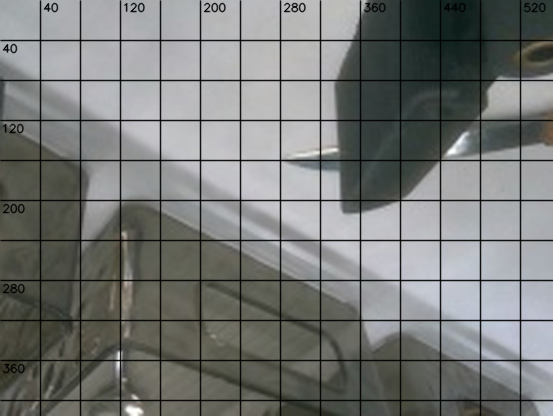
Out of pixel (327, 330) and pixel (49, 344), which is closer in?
pixel (49, 344)

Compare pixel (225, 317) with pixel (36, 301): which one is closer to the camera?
pixel (36, 301)

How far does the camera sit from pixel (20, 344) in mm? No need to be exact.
213

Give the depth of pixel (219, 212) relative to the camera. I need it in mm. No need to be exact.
267

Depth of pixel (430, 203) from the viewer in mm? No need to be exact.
280

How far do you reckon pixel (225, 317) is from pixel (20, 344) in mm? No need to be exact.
121

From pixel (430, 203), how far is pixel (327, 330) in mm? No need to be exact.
78

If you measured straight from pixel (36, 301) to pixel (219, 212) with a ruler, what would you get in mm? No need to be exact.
105

